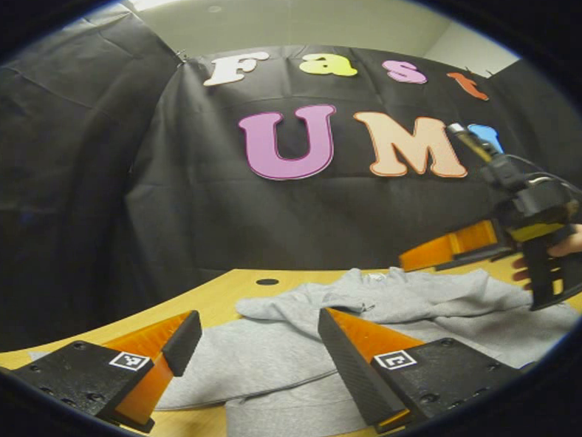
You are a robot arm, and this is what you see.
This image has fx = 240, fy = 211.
Which is farther away in this picture, the spot at pixel (103,198) or the spot at pixel (191,235)?
It's the spot at pixel (191,235).
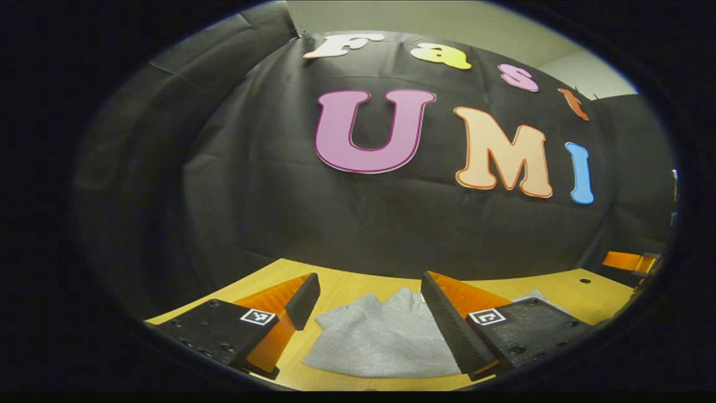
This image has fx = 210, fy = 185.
Which is farther away in this picture, the spot at pixel (441,81) or the spot at pixel (261,295)?
It's the spot at pixel (441,81).
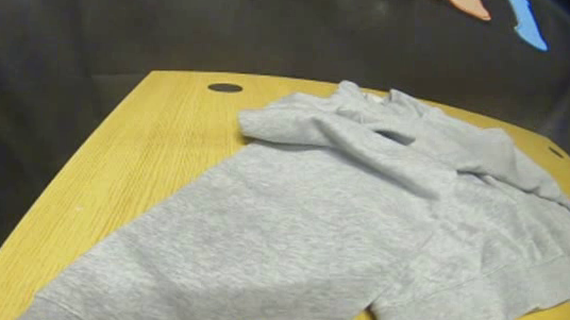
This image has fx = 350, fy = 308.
Which is farther away in this picture, the spot at pixel (134,9) or the spot at pixel (107,140)?
It's the spot at pixel (134,9).
